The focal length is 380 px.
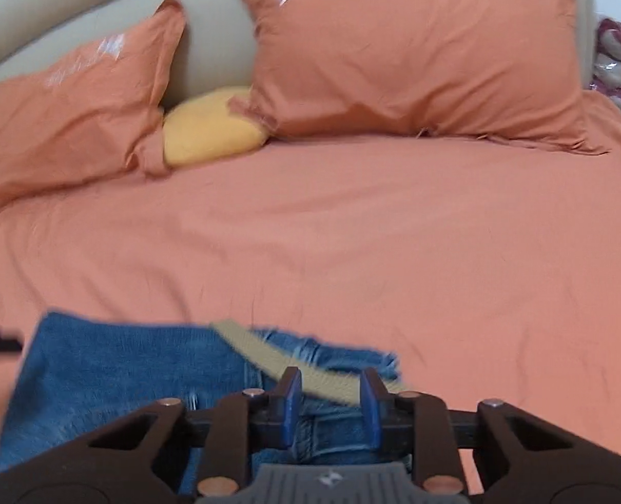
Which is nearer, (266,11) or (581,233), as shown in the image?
(581,233)

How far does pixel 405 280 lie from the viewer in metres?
0.407

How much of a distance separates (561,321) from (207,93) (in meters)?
0.781

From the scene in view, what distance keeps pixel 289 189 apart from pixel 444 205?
0.755 feet

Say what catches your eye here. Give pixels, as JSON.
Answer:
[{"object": "tan belt", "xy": [275, 355]}]

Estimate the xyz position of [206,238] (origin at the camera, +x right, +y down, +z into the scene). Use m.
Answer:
(-0.149, -0.021, 0.530)

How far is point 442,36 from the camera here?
21.32 inches

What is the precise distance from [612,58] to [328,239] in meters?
1.023

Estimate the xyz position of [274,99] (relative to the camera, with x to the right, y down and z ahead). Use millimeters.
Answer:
(-67, -273, 637)

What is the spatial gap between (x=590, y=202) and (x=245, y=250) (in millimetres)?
528

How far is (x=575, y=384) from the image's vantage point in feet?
0.831

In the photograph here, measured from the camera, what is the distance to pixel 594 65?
75.3cm

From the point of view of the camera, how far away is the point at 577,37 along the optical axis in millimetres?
662

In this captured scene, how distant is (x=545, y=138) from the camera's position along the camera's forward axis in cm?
58.4

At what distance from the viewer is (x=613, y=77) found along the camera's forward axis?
746 millimetres

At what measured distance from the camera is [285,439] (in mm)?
86

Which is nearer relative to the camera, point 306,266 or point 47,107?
point 306,266

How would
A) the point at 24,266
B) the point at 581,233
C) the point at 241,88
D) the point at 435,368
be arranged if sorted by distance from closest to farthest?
the point at 435,368 < the point at 581,233 < the point at 24,266 < the point at 241,88
